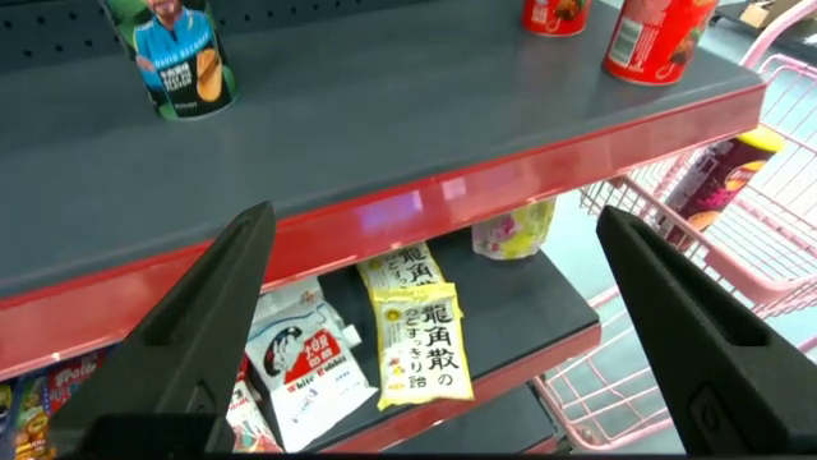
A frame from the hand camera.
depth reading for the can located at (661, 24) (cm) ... 32.7
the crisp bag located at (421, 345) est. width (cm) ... 12.8
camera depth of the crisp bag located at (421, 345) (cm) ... 62.1
